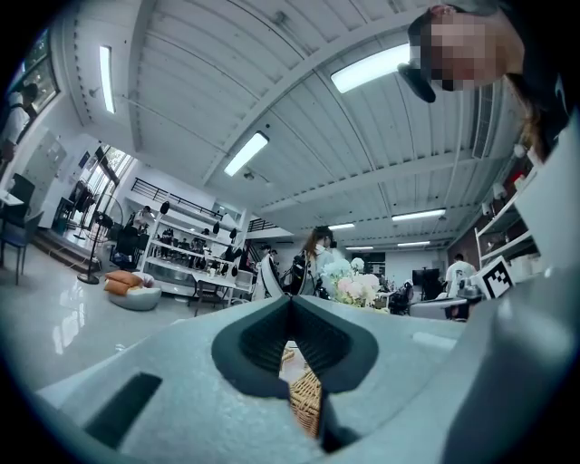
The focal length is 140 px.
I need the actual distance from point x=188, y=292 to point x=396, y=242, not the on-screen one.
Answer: 6.47 m.
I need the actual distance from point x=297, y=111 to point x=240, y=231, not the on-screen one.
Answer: 3.00 m.
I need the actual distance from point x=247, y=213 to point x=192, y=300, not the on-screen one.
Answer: 2.70 m.
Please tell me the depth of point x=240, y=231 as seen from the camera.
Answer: 3.54 m.
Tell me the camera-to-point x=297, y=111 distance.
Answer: 1.44 m.
